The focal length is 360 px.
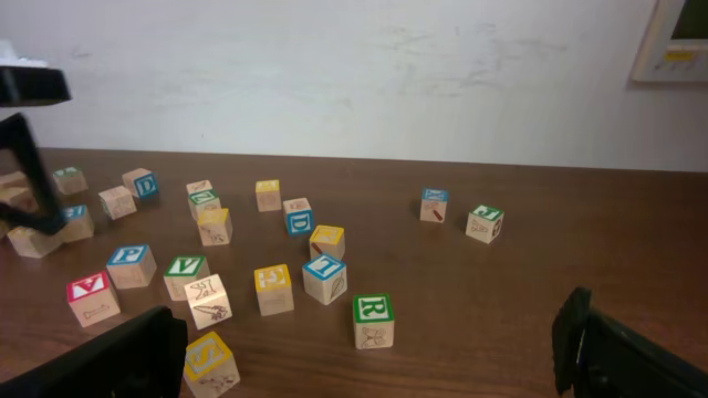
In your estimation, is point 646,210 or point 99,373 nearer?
point 99,373

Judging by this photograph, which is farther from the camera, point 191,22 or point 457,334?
point 191,22

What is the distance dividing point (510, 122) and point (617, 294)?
0.32m

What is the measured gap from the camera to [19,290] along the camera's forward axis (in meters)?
0.36

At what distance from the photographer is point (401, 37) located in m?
0.54

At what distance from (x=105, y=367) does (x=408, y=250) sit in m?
0.36

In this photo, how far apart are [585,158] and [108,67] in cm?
82.9

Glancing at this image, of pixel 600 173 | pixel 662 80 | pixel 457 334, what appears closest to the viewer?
pixel 457 334

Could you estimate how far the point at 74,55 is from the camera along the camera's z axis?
2.013ft

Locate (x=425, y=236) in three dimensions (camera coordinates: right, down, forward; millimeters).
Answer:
(90, 46, 432)

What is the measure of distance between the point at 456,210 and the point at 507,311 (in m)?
0.18

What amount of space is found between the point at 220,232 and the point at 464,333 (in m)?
0.28

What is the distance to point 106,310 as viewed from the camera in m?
0.32

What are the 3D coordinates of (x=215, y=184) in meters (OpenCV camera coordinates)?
(-0.212, -0.021, 0.561)

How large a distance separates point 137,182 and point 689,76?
807 millimetres

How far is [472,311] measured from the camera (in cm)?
32.6

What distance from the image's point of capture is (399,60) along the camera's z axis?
555 millimetres

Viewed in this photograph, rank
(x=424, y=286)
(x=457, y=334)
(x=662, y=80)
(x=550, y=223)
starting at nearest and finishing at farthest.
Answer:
(x=457, y=334) → (x=424, y=286) → (x=550, y=223) → (x=662, y=80)

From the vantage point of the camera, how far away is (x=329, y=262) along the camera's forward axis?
340 mm

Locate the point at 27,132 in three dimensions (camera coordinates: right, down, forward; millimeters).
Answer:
(-214, -43, 235)

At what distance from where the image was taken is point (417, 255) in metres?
0.40

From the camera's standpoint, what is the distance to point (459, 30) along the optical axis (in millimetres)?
524
